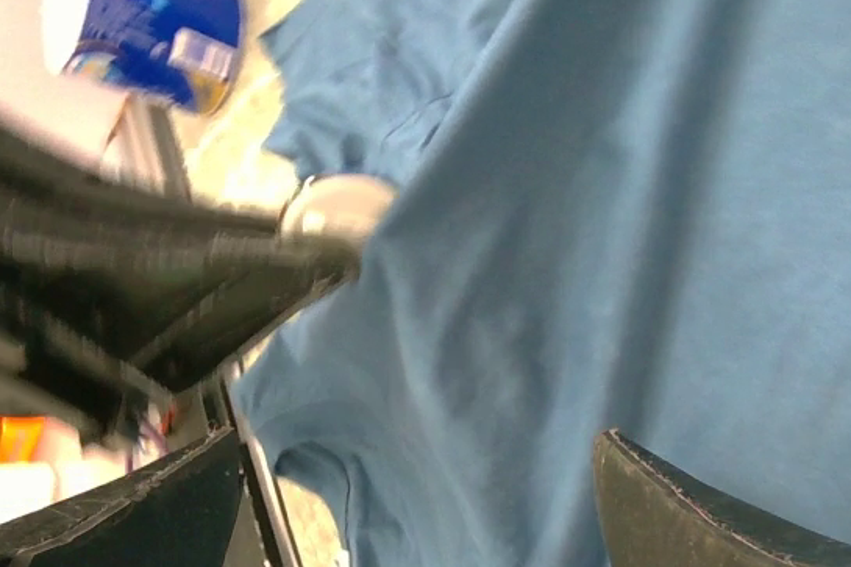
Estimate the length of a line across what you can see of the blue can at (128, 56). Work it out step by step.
Real size ≈ 12.7 cm
Opposite edges: (46, 56), (241, 56)
Size in pixels = 241 - 46 = 195 px
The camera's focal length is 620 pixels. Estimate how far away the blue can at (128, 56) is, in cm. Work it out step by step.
Depth = focal length · real size / size in pixels = 620 · 12.7 / 195 = 40.4 cm
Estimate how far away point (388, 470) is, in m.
0.296
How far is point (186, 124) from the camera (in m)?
0.510
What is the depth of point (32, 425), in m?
0.755
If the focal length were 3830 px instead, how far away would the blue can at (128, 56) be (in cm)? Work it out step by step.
Depth = focal length · real size / size in pixels = 3830 · 12.7 / 195 = 249.4 cm
